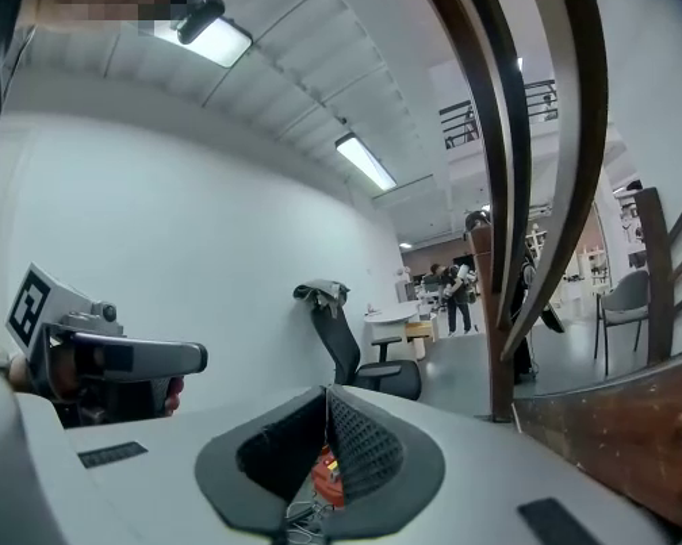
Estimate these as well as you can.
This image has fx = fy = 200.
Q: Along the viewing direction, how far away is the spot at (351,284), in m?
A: 2.323 meters
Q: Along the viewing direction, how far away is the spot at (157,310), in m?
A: 0.744 meters
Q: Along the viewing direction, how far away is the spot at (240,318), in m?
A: 1.115 meters
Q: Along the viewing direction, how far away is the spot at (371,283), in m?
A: 2.815 meters
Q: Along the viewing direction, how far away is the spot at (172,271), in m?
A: 0.847 meters
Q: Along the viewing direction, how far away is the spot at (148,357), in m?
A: 0.109 meters
